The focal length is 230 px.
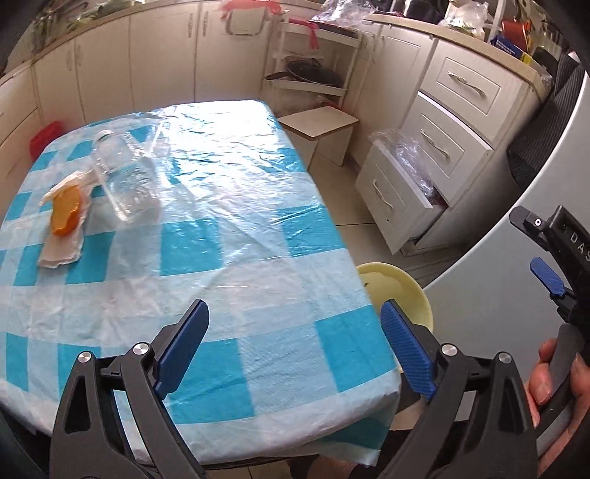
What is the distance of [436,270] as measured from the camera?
2.555ft

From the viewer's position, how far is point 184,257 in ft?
0.561

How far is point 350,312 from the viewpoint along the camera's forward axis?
16.4cm

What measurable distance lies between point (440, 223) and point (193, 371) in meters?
0.706

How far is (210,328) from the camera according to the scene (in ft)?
0.463

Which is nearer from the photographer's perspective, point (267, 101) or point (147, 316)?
point (147, 316)

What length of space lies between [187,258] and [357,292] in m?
0.141

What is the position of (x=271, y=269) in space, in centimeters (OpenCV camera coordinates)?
(-1.7, 2.3, 17.8)

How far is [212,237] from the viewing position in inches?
7.37

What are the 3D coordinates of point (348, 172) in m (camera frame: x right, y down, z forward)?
(0.258, -0.315, 1.016)

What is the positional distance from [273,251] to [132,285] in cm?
12.2

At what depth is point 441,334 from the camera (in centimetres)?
41.9

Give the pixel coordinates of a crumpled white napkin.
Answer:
(63, 247)

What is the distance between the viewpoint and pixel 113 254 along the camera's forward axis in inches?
6.14

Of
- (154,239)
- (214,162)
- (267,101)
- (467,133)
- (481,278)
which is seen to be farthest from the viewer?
(267,101)

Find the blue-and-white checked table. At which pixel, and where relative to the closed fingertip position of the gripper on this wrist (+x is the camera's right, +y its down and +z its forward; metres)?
(229, 258), offset (-0.051, -0.020, 0.047)

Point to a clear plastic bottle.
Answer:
(124, 177)

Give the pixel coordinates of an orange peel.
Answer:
(66, 210)

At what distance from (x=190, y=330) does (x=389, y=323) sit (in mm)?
96

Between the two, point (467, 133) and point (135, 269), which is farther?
point (467, 133)

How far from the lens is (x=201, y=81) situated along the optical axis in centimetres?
89.0
